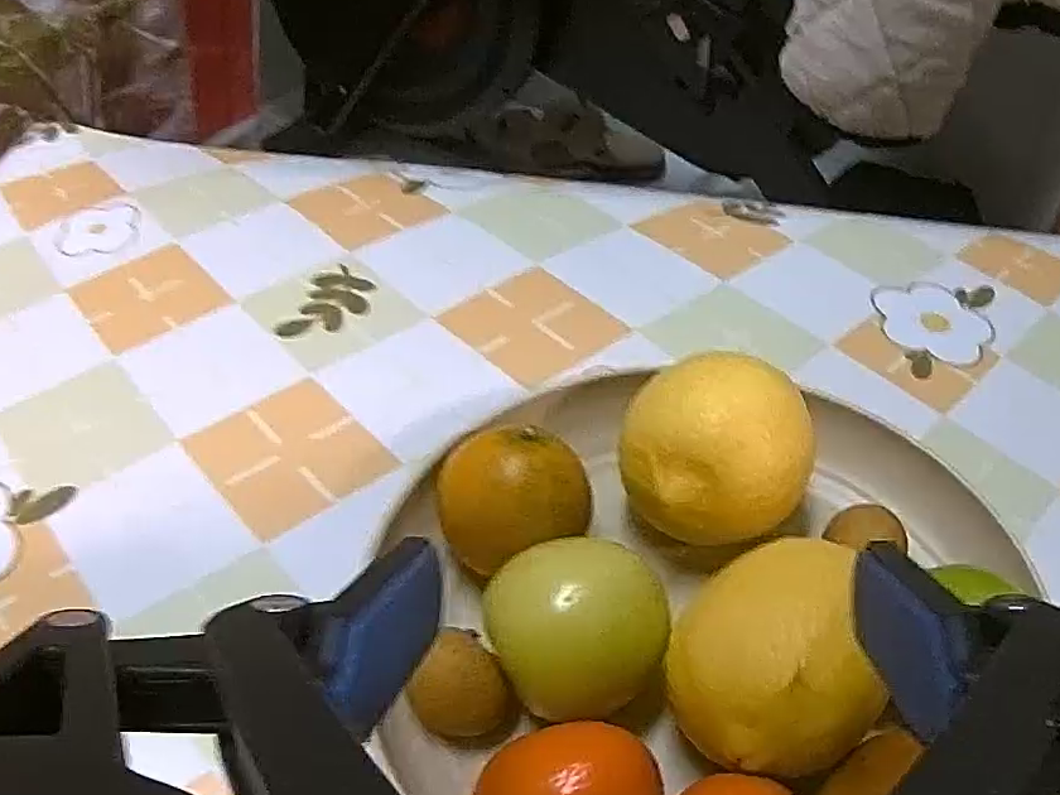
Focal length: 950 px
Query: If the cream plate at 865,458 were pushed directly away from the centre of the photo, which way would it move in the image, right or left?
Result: right
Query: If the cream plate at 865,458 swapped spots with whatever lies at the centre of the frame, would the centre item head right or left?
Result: right
